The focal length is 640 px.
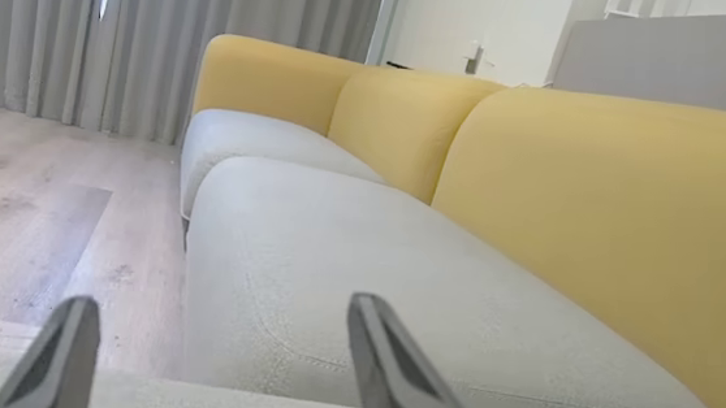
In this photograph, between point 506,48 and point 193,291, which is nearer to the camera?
point 193,291

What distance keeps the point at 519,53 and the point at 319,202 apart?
123.4cm

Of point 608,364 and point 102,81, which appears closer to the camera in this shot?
point 608,364

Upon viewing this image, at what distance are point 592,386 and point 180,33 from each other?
3.234 m

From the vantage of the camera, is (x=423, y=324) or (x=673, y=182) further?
(x=673, y=182)

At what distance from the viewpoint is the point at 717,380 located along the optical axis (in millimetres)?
851

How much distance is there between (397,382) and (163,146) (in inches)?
139.09

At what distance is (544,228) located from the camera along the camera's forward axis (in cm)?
128.0

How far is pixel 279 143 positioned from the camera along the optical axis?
6.468ft

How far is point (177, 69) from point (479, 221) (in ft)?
8.252

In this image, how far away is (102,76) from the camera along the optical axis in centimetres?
340.3

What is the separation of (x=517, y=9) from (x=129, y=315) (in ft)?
5.298

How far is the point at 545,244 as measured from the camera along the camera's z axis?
1255 mm

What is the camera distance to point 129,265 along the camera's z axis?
159.0 centimetres

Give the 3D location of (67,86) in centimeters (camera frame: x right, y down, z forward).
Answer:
(-163.8, -67.6, 336.0)

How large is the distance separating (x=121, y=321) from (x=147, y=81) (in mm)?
2509

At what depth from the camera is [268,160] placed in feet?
5.265

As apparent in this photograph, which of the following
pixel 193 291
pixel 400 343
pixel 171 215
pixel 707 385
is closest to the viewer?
pixel 400 343

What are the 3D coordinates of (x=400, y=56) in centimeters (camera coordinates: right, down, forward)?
(15.9, -71.3, 327.7)

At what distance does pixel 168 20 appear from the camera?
3.443 meters

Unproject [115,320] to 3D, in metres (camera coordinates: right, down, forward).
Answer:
(-0.521, 0.245, 1.265)

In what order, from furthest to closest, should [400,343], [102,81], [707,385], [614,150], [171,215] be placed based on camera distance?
[102,81]
[171,215]
[614,150]
[707,385]
[400,343]

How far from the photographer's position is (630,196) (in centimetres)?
109.6
